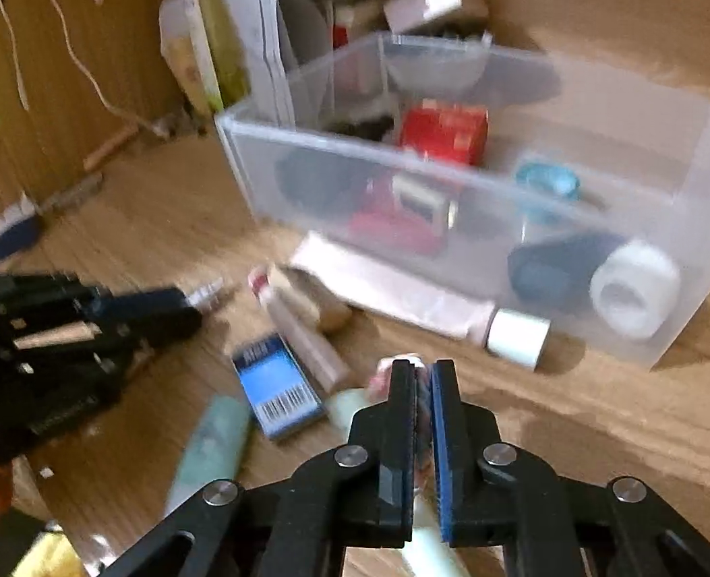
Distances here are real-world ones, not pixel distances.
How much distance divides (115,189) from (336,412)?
1.109 feet

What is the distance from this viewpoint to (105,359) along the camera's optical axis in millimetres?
156

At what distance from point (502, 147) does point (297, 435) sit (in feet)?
0.790

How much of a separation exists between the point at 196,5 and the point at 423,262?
31.9cm

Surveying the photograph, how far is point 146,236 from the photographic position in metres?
0.291

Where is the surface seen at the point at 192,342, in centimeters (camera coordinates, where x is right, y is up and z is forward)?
(-8.9, -3.0, 21.3)

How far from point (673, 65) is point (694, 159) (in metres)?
0.134

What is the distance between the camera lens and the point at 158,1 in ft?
1.232

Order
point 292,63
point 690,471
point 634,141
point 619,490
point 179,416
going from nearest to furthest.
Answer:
1. point 619,490
2. point 690,471
3. point 179,416
4. point 634,141
5. point 292,63

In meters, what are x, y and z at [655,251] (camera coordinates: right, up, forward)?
(0.099, 0.011, 0.111)

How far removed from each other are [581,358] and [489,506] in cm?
12.5

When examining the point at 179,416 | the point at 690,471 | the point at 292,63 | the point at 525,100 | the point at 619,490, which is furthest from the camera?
the point at 292,63

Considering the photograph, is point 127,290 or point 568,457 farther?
point 127,290

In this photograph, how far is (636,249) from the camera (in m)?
0.115

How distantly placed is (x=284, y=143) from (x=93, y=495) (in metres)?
0.203

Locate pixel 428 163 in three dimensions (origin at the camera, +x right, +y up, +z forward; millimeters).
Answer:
(27, 48, 152)

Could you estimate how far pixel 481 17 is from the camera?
1.035 feet

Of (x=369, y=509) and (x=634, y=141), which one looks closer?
(x=369, y=509)

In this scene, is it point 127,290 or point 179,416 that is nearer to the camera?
point 179,416

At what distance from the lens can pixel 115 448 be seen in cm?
17.6

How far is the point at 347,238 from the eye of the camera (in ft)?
0.743

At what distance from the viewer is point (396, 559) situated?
0.418 feet

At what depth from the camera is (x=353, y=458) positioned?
80mm
